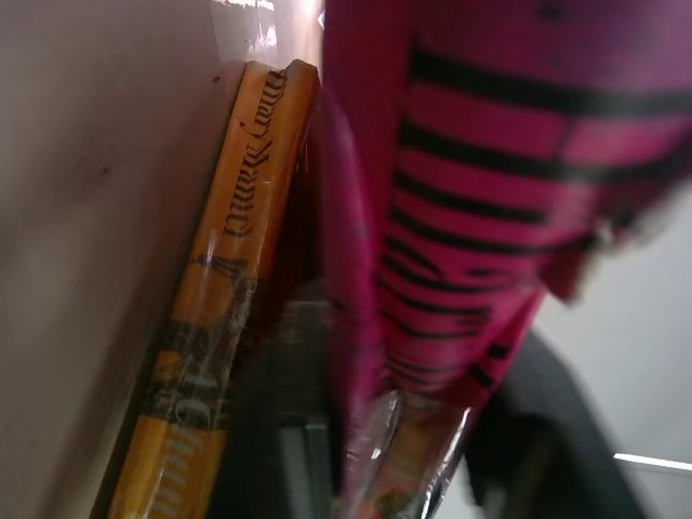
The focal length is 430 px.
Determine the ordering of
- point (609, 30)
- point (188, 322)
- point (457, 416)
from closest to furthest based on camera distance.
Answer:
point (609, 30) < point (457, 416) < point (188, 322)

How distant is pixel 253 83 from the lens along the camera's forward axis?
0.106 meters

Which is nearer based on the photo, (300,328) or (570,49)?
(570,49)

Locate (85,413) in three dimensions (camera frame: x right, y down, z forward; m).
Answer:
(-0.046, 0.027, 0.075)

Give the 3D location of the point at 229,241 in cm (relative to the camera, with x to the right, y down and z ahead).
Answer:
(-2.5, -0.4, 9.3)

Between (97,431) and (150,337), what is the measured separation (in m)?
0.019

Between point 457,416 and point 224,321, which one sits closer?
point 457,416

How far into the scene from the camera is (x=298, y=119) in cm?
10.5

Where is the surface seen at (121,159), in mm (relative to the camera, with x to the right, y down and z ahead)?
(-38, -17, 73)

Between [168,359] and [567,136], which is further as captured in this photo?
[168,359]

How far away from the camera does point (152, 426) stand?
0.080m

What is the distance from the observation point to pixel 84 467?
77 mm

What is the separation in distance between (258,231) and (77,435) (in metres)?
0.051

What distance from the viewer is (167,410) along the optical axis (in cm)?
8.1

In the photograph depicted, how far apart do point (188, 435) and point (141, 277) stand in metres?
0.032

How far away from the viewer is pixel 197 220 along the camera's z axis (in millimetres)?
96

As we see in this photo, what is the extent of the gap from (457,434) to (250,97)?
88 mm

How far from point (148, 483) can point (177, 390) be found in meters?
0.017

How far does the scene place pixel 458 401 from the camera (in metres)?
0.063

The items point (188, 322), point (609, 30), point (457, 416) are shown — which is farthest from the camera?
point (188, 322)

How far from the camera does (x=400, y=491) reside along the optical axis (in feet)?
0.234

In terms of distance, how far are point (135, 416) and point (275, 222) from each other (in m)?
0.050

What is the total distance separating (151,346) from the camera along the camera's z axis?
7.8 centimetres
